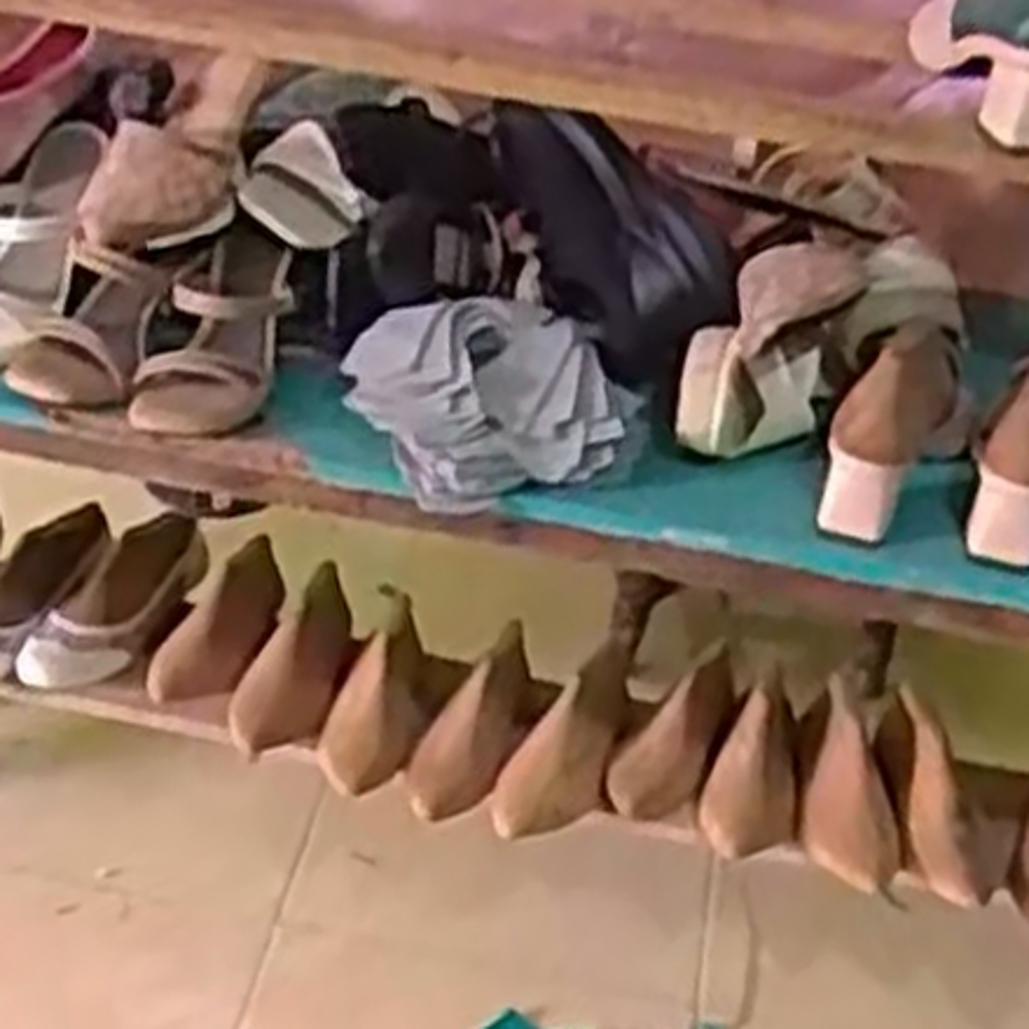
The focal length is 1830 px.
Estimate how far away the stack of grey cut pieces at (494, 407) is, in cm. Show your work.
Edges: (348, 407), (640, 407)
Real size ≈ 20.1 cm
Apparent size = 640 - 348 = 292 px
Depth = focal length × real size / apparent size = 1830 × 20.1 / 292 = 126.0 cm
